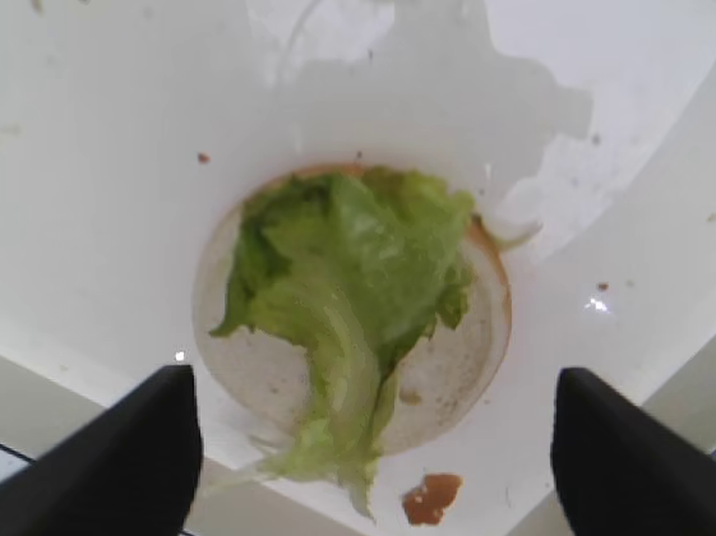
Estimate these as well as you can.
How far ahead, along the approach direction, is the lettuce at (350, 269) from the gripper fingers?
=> 3.6 centimeters
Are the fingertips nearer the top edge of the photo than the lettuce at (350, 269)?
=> no
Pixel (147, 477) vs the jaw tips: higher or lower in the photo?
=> lower
